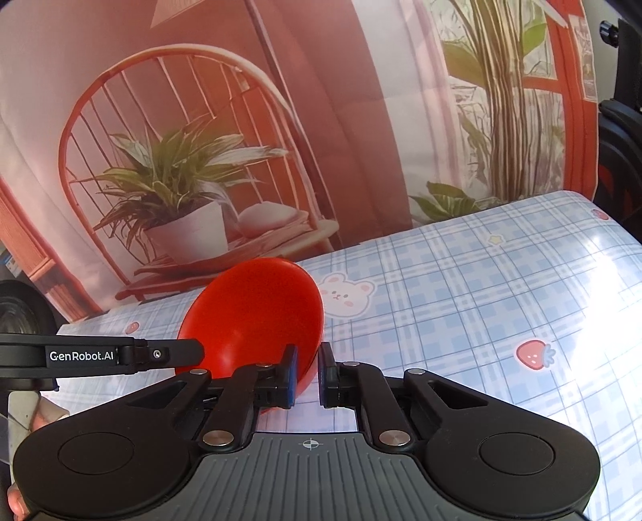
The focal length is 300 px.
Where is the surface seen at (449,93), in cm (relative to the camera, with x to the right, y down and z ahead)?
(17.9, -23.6, 29.5)

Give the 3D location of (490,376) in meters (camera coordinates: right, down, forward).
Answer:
(0.121, 0.065, 0.165)

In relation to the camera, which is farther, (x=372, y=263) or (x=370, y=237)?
(x=370, y=237)

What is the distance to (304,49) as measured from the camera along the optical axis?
26.9 centimetres

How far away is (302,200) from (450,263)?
0.237 metres

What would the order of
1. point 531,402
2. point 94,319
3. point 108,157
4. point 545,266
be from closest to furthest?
point 531,402, point 545,266, point 108,157, point 94,319

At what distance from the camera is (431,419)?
0.212ft

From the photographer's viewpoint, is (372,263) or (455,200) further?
(455,200)

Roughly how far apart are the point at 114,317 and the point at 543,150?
2.360 feet

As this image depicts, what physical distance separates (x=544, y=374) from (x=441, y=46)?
0.361 meters

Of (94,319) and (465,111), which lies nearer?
(465,111)

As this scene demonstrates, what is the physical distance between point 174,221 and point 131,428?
41.9 centimetres

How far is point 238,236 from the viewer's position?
0.445m

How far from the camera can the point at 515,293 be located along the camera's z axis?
0.201 m

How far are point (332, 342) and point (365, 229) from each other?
259mm

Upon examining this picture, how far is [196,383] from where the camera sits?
0.271ft

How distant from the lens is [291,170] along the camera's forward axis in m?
0.385

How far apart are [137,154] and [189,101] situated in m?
0.112

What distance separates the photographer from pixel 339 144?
1.182 feet

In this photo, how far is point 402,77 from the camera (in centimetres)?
28.9

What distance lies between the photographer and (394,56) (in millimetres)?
271

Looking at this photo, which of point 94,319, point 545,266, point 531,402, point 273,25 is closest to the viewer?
point 531,402

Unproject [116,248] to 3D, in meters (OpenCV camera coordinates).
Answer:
(-0.342, -0.056, 0.459)
